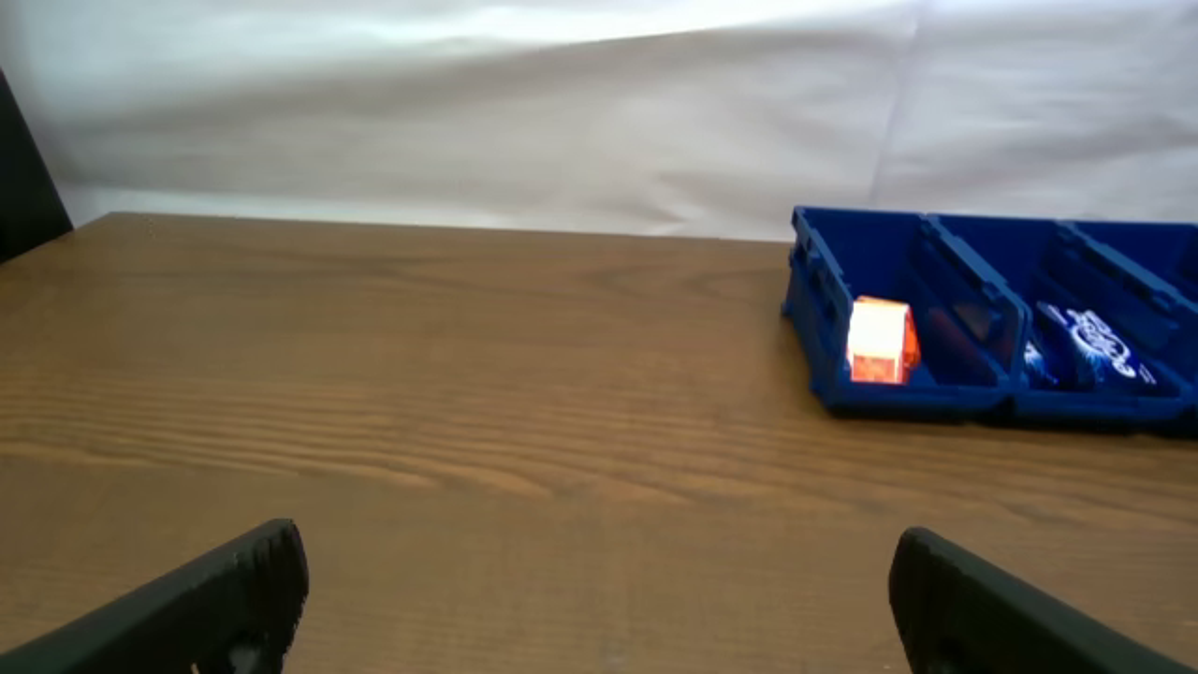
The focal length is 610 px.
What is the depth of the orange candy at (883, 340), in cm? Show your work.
True span: about 5.3 cm
Endpoints: (881, 382), (886, 299)
Span in the image = sqrt((886 - 881)^2 + (382 - 299)^2) = 83 px
Depth = focal length * true span / span in the image = 610 * 5.3 / 83 = 39.0 cm
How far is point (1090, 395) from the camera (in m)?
0.346
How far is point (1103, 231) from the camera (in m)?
0.451
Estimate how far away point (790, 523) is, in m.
0.309
